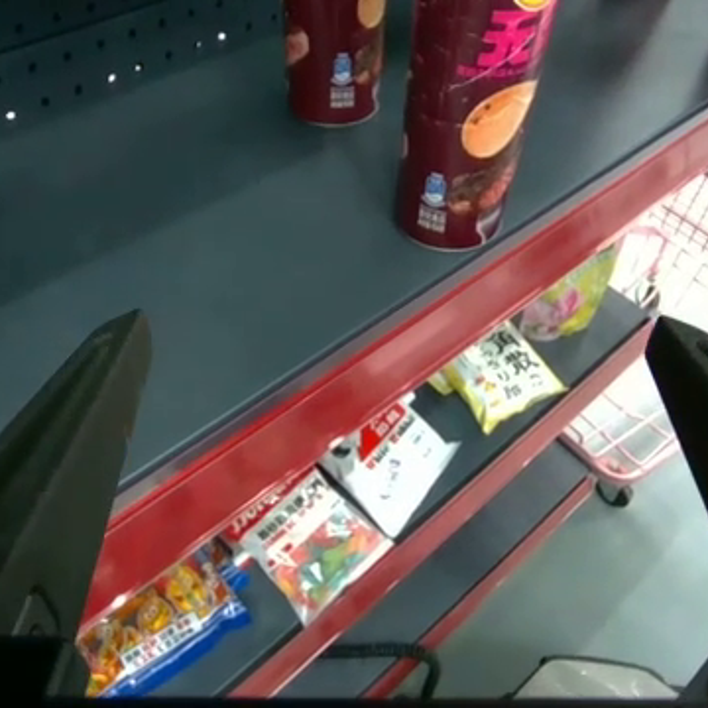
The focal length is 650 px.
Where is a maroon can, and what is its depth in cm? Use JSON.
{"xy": [327, 67], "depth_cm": 41.2}
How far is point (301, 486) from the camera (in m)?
0.69
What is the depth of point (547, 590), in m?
1.20
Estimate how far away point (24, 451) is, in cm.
8.9
